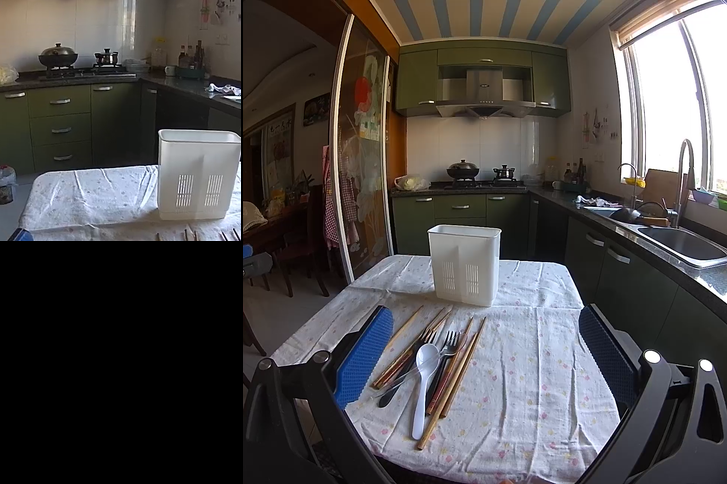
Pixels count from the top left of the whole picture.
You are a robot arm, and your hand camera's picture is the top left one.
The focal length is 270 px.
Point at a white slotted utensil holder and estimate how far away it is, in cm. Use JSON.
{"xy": [200, 175], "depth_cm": 45.9}
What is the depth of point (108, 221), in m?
0.485
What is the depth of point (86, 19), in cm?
220.6
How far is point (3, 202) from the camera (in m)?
1.732
